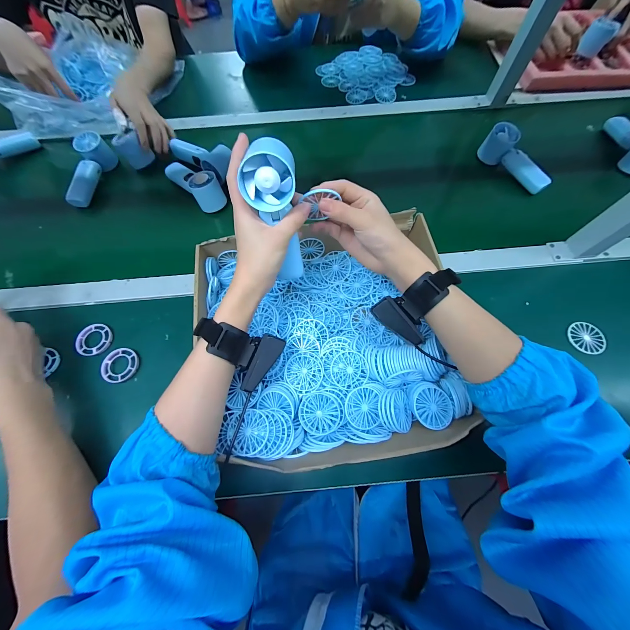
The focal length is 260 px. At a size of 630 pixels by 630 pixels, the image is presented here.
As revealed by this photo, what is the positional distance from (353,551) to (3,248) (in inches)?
30.68

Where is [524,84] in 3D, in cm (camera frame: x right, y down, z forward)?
(50.0, -55.0, 63.1)

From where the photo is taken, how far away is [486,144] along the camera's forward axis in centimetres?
53.9

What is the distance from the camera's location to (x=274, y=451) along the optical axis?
301 mm

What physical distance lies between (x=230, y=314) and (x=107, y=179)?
569 millimetres

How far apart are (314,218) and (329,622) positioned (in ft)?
1.254

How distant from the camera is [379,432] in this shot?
322mm

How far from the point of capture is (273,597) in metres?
0.380

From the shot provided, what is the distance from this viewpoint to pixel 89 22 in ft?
2.386

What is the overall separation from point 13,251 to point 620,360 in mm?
1028

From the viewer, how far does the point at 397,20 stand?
1.853 feet

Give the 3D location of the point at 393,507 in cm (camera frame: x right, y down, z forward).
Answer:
(12.1, 29.8, 40.7)

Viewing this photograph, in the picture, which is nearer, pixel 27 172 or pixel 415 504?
pixel 415 504

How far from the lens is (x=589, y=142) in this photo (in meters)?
0.577

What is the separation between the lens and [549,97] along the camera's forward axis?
24.38 inches

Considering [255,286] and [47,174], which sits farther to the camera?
[47,174]

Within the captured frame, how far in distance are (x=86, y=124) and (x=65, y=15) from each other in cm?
37.4

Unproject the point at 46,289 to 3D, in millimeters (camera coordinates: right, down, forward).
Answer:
(-478, -46, 470)

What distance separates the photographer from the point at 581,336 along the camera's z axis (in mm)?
401

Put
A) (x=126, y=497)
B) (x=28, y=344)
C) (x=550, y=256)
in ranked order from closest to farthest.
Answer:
(x=126, y=497) < (x=28, y=344) < (x=550, y=256)

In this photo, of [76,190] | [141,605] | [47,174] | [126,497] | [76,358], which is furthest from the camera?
[47,174]

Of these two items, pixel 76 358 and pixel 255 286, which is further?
pixel 76 358

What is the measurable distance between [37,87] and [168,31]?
0.337 meters
